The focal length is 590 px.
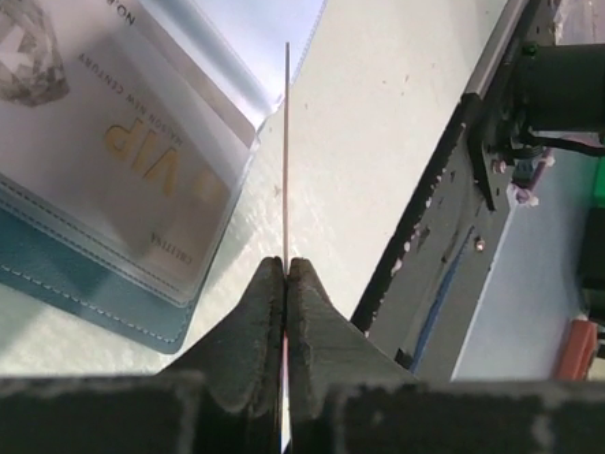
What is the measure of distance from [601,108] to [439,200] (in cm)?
14.1

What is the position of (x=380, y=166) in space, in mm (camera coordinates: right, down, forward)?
(38, -30, 284)

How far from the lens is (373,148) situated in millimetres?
277

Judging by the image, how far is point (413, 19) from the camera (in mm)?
296

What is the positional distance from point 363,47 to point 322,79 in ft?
0.123

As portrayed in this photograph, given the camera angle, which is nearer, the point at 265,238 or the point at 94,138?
the point at 94,138

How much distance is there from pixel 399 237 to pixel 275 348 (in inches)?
9.20

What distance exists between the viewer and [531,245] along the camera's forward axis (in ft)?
1.760

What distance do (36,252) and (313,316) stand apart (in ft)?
0.229

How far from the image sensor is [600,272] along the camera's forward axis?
0.730m

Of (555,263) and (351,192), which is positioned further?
(555,263)

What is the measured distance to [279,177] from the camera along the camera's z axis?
0.219 meters

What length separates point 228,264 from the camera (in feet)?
0.659

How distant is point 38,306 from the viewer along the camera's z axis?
0.143 m

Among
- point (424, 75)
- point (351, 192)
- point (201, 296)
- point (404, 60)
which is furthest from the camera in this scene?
point (424, 75)

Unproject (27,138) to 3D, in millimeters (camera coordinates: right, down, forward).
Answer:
(-59, -19, 124)

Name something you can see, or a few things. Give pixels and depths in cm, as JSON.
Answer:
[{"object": "pale VIP card", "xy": [79, 129], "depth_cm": 13.4}]

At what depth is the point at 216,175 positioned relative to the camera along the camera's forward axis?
0.572 ft
